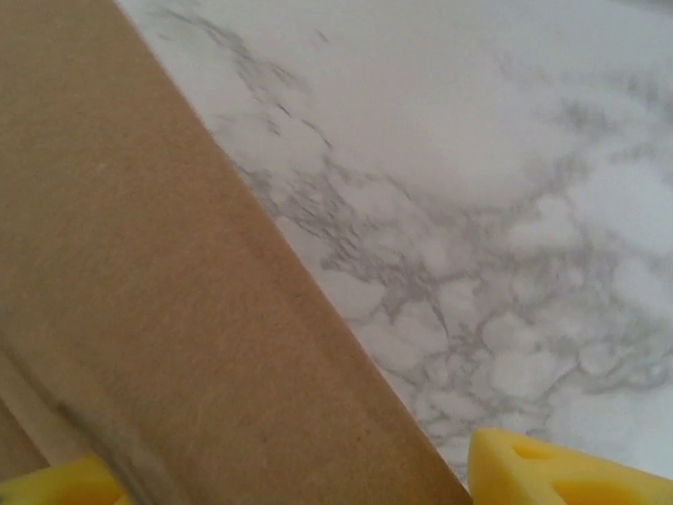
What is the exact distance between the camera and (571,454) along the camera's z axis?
2.97 inches

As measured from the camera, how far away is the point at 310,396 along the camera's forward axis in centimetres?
7.8

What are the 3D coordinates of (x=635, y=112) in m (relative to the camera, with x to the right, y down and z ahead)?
(0.150, -0.070, 0.238)

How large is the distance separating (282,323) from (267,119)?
182mm

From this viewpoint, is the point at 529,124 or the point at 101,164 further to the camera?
the point at 529,124

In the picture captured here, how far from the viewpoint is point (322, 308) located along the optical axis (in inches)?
3.22

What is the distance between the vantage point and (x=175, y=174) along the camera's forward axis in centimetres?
8.0

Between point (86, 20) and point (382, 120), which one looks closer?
point (86, 20)

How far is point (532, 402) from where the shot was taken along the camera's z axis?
0.225 meters

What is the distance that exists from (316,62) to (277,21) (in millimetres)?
30

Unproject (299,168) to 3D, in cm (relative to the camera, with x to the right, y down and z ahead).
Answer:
(-1.8, -4.2, 23.9)

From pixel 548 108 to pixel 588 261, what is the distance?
0.079m

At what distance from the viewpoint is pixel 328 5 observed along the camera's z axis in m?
0.247

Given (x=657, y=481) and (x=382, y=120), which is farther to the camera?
(x=382, y=120)

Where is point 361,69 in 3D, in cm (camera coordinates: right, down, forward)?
(1.3, -9.2, 24.3)

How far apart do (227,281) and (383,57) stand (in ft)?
0.654

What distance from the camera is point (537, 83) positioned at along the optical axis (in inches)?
9.47

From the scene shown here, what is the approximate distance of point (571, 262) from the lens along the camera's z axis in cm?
23.1

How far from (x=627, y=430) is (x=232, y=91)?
0.254m

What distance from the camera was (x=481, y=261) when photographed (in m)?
0.232
